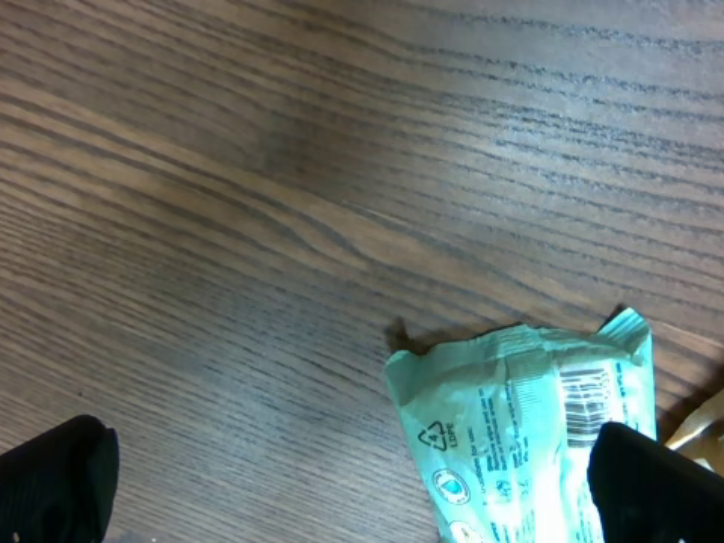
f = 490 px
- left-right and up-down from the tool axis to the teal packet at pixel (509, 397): right: 5.0 cm, down: 2.6 cm
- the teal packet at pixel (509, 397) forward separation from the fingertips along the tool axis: 4.4 cm
